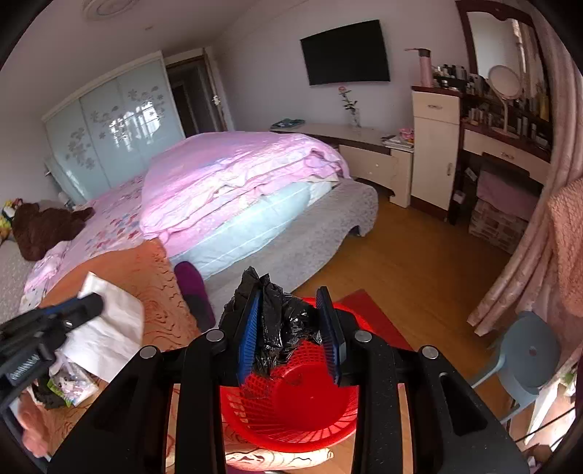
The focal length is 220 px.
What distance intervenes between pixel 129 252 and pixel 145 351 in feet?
1.52

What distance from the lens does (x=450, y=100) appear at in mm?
717

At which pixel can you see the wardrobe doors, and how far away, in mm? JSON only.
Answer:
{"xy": [109, 135], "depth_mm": 2328}

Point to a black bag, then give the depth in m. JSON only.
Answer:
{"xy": [280, 327], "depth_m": 0.103}

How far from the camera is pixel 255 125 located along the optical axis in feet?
10.40

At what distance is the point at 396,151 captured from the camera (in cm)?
118.0

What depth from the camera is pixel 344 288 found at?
0.96 metres

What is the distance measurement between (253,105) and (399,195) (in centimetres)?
265.5

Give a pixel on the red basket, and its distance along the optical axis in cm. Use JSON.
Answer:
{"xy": [292, 412], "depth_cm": 30.6}

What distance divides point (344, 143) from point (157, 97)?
9.967 ft

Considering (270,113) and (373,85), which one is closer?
(373,85)

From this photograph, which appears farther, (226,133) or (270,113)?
(270,113)

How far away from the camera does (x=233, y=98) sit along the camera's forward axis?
323.7cm

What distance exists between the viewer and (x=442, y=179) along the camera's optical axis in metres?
1.02

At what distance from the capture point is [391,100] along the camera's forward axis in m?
1.32

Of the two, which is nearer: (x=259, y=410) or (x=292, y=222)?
(x=259, y=410)

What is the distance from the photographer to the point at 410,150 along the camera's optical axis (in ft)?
3.62

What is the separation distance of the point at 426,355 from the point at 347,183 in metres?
1.08

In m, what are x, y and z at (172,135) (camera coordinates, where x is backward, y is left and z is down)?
(-2.940, 1.855, -1.670)

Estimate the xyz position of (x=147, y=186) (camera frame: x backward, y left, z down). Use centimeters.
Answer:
(-85.3, 64.2, -24.5)
